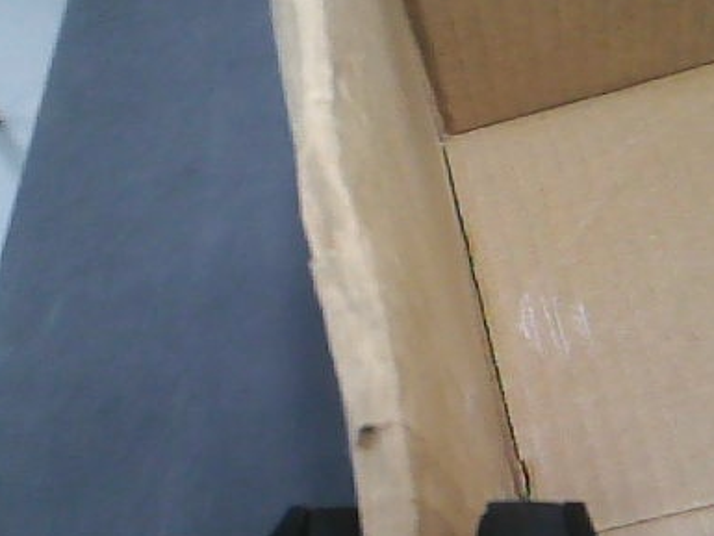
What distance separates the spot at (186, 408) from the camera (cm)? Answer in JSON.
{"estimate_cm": 47.8}
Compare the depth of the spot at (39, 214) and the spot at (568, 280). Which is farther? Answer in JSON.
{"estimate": "spot at (39, 214)"}
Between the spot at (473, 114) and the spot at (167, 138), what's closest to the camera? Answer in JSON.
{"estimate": "spot at (473, 114)"}
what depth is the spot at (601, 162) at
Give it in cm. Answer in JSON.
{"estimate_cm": 32.6}
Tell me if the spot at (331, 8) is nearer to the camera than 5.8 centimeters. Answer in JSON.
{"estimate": false}
